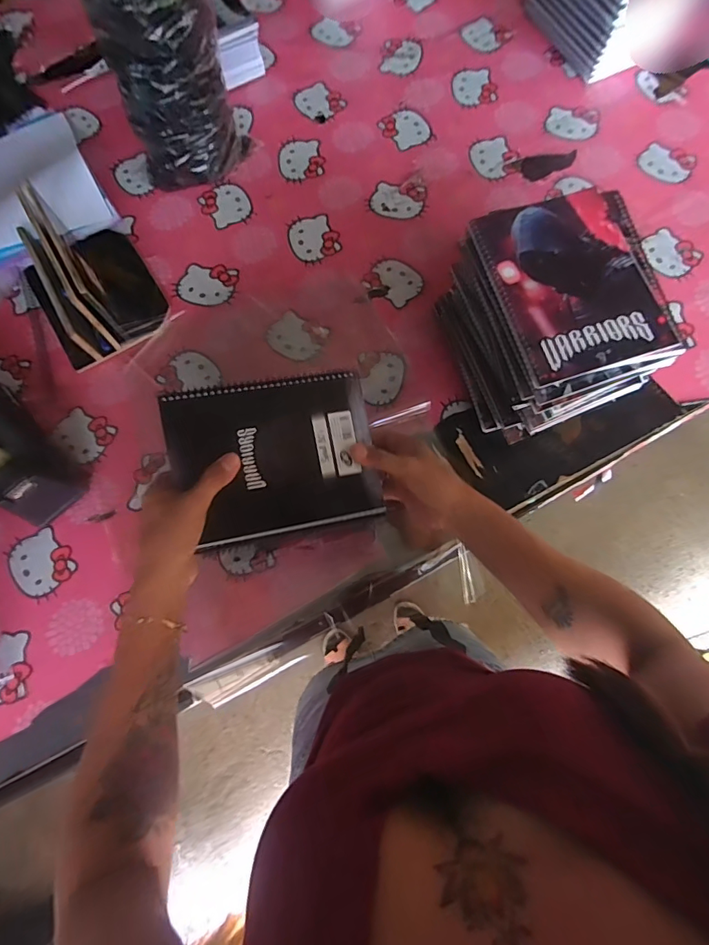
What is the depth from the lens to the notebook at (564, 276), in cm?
47.0
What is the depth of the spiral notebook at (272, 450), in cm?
46.0
